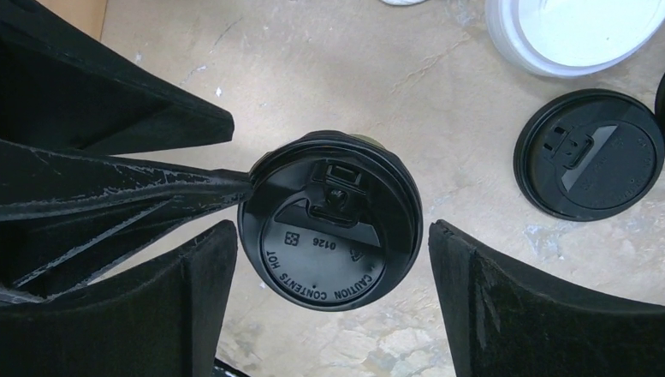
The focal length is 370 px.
whats closer to the camera pixel [495, 31] or pixel [407, 150] -> Should be pixel [495, 31].
Which would the camera see as farther away: pixel [441, 26] or pixel [663, 314]? -> pixel [441, 26]
Judge whether pixel [48, 170] lies more than 20 cm away from the camera. -> no
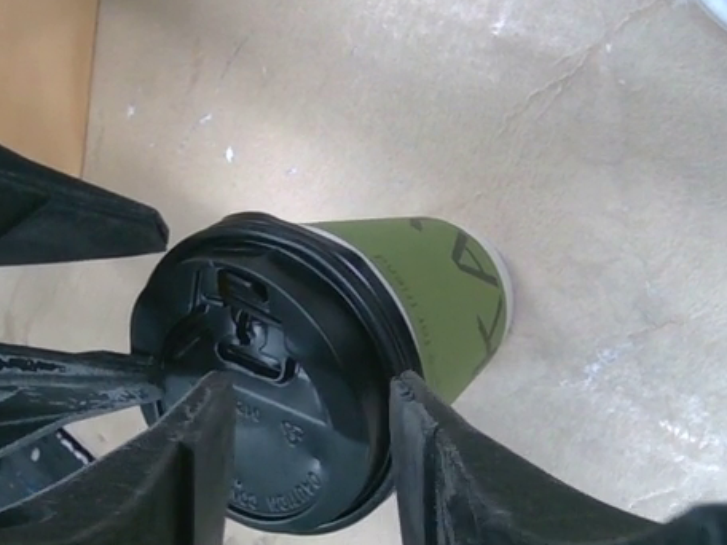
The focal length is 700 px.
whats closer to the camera pixel [7, 74] or pixel [29, 482] -> Should be pixel [7, 74].
Which would the camera see as farther away: pixel [504, 388] or pixel [702, 211]? -> pixel [504, 388]
Judge whether pixel [327, 137] lies more than 70 cm away from the camera. -> no
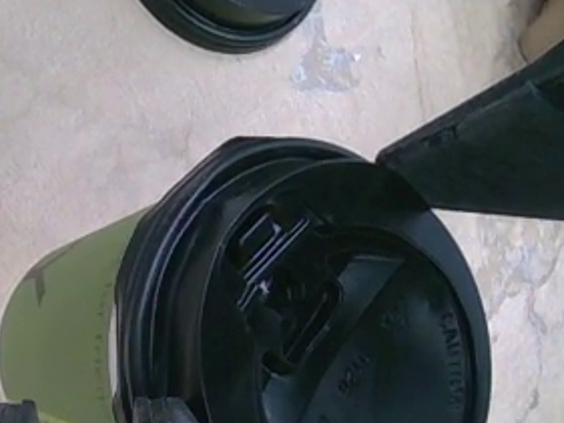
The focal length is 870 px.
whats closer to the camera pixel [151, 15] or pixel [213, 313] -> Should be pixel [213, 313].
Which would the camera see as farther away: pixel [103, 409] or pixel [157, 401]? -> pixel [103, 409]
Judge whether pixel [422, 247] lies more than 10 cm away from the camera. -> yes
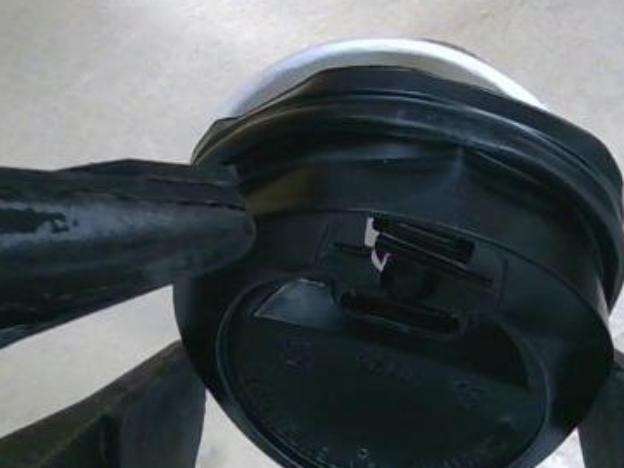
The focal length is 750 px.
whats closer to the camera pixel [388, 242] or pixel [210, 44] -> Should be pixel [388, 242].
Which would the camera see as farther away: pixel [365, 235] or pixel [40, 368]? -> pixel [40, 368]
Judge whether pixel [614, 137] lies more than 12 cm away from the camera. -> yes
